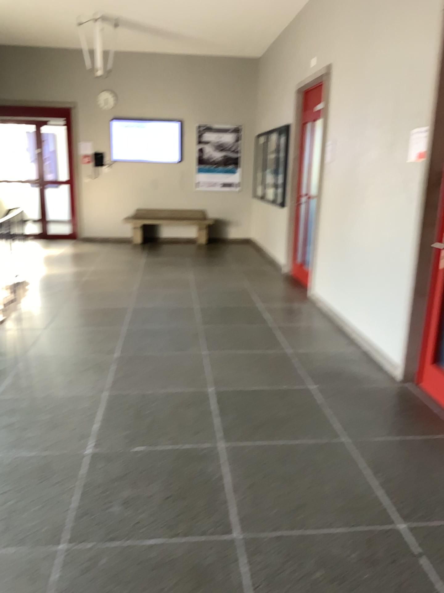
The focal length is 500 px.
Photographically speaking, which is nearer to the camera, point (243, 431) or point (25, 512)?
point (25, 512)

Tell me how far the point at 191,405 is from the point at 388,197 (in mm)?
2069

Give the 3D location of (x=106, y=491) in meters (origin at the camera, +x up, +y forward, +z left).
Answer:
(-0.89, 2.26, 0.53)

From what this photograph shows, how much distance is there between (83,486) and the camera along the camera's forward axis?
7.52ft

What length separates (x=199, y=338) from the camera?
433 centimetres

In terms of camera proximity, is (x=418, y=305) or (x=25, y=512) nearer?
(x=25, y=512)

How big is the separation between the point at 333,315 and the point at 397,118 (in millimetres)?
1996

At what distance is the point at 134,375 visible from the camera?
3525mm

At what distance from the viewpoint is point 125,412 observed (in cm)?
298

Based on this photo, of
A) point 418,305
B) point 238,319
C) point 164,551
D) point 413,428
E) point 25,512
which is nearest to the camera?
point 164,551

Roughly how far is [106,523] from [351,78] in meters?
4.03

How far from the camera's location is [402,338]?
3.42 m

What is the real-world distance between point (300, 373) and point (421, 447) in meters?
1.09

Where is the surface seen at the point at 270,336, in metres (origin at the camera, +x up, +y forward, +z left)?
(-0.37, 4.42, -0.42)

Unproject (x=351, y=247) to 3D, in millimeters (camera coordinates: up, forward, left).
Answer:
(416, 4406, -1142)

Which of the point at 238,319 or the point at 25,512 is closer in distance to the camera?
the point at 25,512

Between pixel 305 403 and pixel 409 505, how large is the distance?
3.31ft

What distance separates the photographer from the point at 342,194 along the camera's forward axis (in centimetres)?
463

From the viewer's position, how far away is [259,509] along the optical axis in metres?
2.16

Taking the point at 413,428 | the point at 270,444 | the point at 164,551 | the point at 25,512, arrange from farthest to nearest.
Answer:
the point at 413,428, the point at 270,444, the point at 25,512, the point at 164,551

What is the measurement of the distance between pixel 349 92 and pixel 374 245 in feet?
4.99

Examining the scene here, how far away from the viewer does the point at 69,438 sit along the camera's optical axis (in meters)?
2.69

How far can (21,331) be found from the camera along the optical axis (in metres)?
4.37
